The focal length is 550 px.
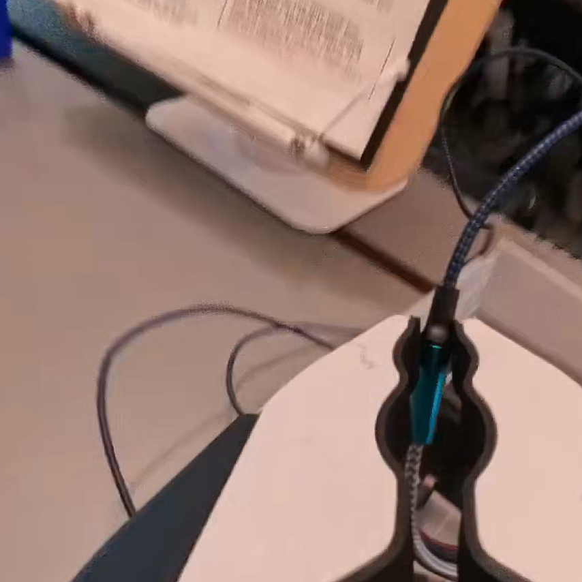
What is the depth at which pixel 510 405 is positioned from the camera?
0.089 meters

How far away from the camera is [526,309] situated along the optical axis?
386 millimetres

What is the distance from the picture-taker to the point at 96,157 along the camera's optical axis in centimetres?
55.4

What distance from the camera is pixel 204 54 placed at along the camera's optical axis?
18.00 inches

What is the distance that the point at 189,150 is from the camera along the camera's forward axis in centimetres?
57.6

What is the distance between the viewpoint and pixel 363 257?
0.504 meters

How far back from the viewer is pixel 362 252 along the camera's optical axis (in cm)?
51.0

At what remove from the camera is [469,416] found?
0.304 ft

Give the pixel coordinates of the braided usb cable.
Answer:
[525,158]

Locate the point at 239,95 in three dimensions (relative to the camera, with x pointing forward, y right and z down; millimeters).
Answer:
(448, -27, -139)
